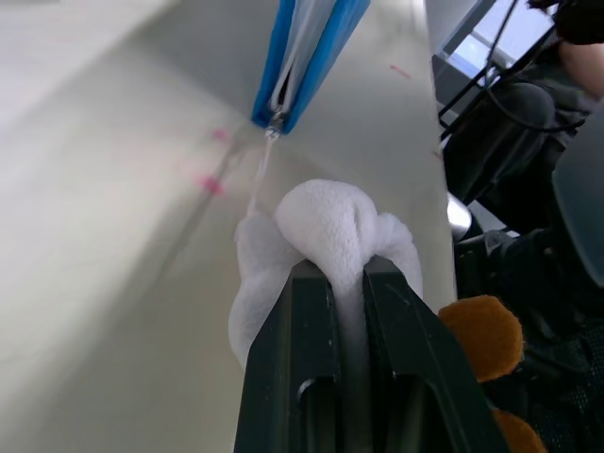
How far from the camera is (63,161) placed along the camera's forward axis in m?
0.118

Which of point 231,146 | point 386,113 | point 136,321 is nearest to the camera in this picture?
point 136,321

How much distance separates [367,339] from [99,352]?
0.228 ft

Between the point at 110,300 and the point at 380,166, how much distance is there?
0.488 feet

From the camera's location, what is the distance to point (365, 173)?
7.52 inches

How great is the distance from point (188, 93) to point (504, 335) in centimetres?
15.0

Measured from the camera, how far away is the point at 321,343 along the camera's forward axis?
6.0cm

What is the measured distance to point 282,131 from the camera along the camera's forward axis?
17.3 centimetres

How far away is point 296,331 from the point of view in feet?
0.204

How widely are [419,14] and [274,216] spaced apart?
461 mm

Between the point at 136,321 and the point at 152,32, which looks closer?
the point at 136,321

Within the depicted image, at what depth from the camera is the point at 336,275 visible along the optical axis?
77 millimetres

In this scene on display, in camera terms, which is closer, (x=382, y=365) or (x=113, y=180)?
(x=382, y=365)

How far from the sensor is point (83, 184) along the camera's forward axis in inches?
4.62

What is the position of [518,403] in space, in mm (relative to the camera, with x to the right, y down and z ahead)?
(171, 139, 288)

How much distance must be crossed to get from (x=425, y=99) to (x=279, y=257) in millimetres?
244

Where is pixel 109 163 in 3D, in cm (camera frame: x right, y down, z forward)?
(-6.6, -2.2, 12.6)

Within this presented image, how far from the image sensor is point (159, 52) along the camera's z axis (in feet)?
0.552

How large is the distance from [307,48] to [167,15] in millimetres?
97

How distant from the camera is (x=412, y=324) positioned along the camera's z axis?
66 millimetres

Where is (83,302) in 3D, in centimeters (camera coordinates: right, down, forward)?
(-5.9, 2.0, 9.9)

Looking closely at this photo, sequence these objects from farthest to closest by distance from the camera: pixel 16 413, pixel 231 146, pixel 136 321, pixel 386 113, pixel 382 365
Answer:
pixel 386 113 → pixel 231 146 → pixel 136 321 → pixel 16 413 → pixel 382 365
